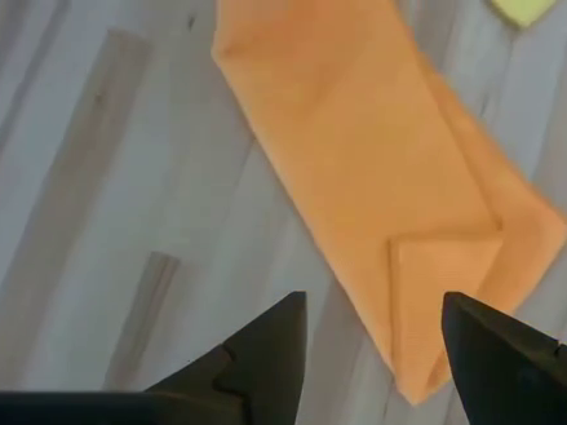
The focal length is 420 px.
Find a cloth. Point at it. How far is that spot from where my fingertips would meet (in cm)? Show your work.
Where the fingertips would meet: pixel (377, 307), depth: about 10.9 cm
Cloth: pixel (428, 218), depth: about 32.2 cm
Forward = object depth - fingertip depth = 32.2 - 10.9 = 21.3 cm
Right of the fingertips: about 6.0 cm
Down from the fingertips: about -3.1 cm
Total distance = sqrt(forward^2 + right^2 + down^2) = sqrt(21.3^2 + 6.0^2 + (-3.1)^2) = 22.3 cm
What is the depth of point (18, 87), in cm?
30.9
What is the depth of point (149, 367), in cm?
29.4
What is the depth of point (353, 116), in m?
0.322
